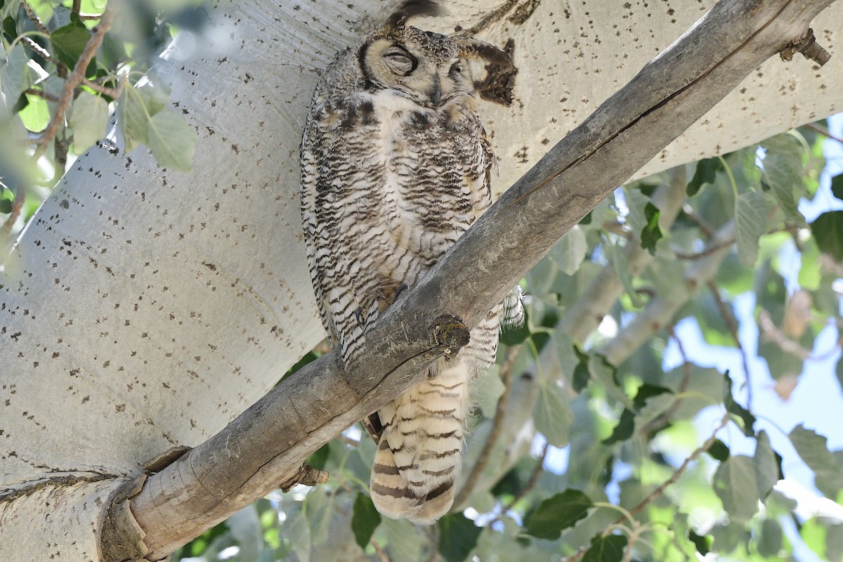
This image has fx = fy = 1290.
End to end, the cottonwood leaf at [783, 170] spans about eight centimetres.
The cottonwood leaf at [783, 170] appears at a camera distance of one hundred thirty-three centimetres.
